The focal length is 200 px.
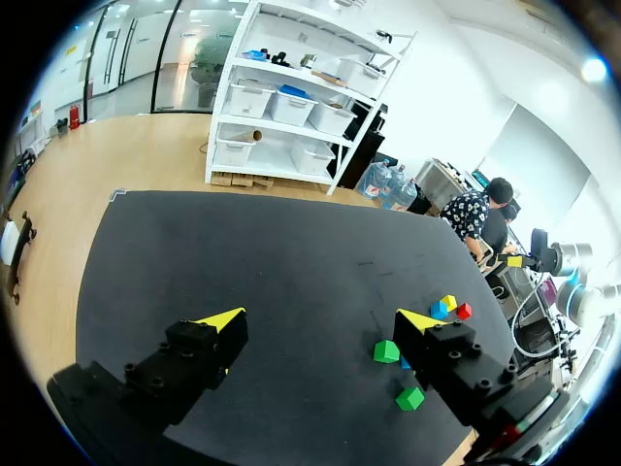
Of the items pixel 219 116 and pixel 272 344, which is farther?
pixel 219 116

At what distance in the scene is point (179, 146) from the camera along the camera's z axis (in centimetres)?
151.3

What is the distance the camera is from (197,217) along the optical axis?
0.315 metres

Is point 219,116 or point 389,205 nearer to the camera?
point 219,116

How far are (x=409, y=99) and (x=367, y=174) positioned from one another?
1.014 m

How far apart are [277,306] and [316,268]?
0.106 m

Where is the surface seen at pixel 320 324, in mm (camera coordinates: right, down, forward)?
(1, 131, 287)

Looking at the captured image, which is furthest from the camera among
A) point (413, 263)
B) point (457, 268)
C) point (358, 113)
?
point (358, 113)

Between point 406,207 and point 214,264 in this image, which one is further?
point 406,207

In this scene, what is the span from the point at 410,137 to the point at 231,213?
7.917 ft

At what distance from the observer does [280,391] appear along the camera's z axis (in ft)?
0.651

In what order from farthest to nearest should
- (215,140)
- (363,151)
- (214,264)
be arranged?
(363,151) → (215,140) → (214,264)

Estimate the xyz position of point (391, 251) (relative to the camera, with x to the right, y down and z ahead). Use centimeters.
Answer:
(17.7, 3.6, 48.2)

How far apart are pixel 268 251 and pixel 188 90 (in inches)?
114.80

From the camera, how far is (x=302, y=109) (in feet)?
3.932

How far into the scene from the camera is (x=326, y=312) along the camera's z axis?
0.305 meters

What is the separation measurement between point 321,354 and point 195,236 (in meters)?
0.268

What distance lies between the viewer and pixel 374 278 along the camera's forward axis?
398mm

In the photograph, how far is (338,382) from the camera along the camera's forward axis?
233 mm

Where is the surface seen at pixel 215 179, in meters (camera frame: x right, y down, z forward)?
(-0.798, -0.446, 1.381)

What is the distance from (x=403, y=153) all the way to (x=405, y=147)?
100 mm

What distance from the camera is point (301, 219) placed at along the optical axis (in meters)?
0.425

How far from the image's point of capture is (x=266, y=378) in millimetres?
204
